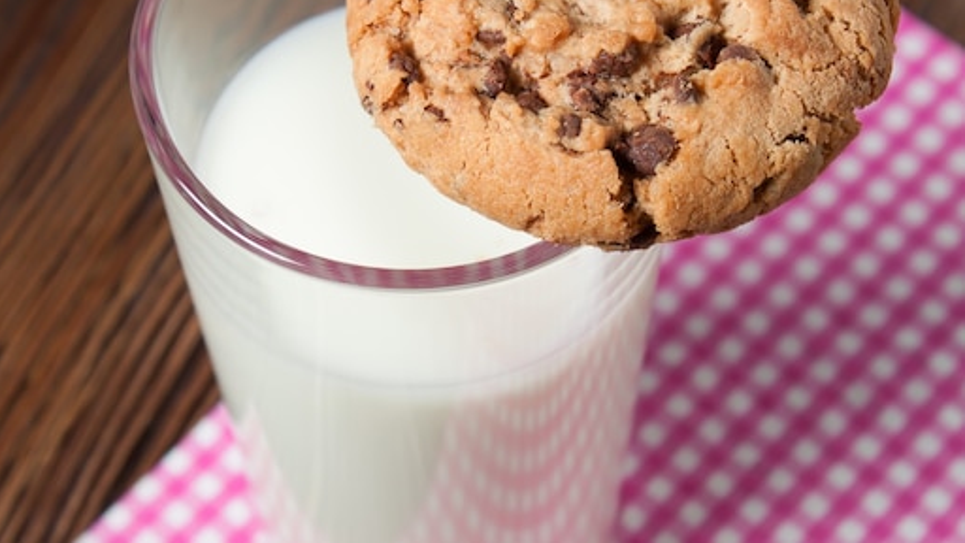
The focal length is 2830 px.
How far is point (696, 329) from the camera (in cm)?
52.0
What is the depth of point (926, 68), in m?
0.54
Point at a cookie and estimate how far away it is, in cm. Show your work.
Pixel: (619, 16)
Edge pixels: (347, 16), (898, 12)
Span in the image = √((898 − 347)² + (16 − 12)²) = 551 px
Actual span ≈ 7.2 cm
Distance from the camera = focal length × actual span ÷ span in the image = 2830 × 7.2 ÷ 551 = 37.0 cm
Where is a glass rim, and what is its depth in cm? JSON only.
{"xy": [185, 170], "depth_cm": 39.8}
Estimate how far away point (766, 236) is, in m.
0.53
